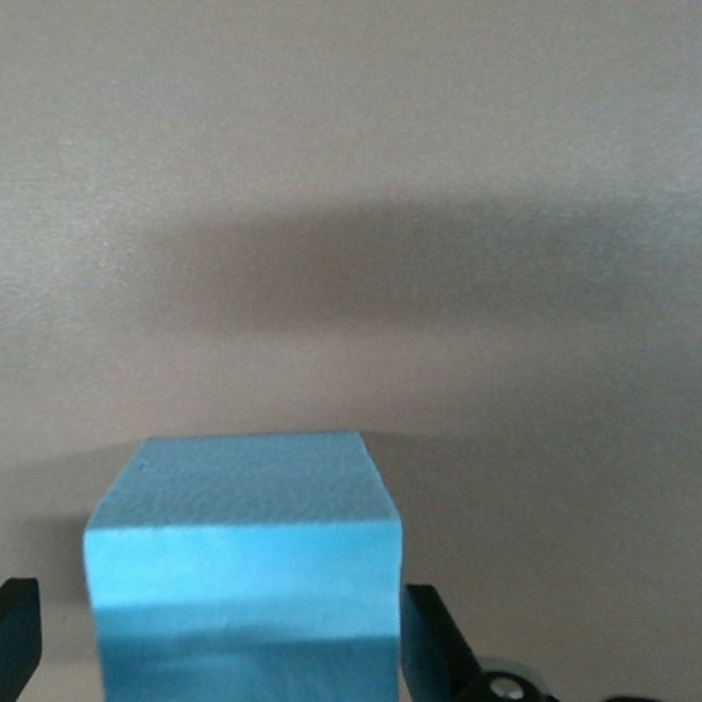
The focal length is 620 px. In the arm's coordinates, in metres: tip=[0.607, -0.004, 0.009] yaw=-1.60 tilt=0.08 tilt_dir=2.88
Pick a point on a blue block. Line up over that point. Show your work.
Blue block: at (243, 612)
Spot straight below the gripper: (222, 620)
Error right in the picture ~ 0.008 m
Error up in the picture ~ 0.030 m
Picture right, in the arm's axes = (cos(yaw), sin(yaw)) = (cos(-1.60), sin(-1.60)) = (-0.029, -1.000)
Picture up, in the arm's axes = (-sin(yaw), cos(yaw)) = (1.000, -0.029)
Move = error right * picture right + error up * picture up = 0.008 * (-0.029, -1.000) + 0.030 * (1.000, -0.029) = (0.030, -0.009) m
Goal = tip + move = (0.607, -0.004) + (0.030, -0.009) = (0.637, -0.013) m
Distance to move = sqrt(0.030**2 + (-0.009)**2) = 0.031 m
Lined up before moving (within 0.02 m)? 0.031 >= 0.02, so no
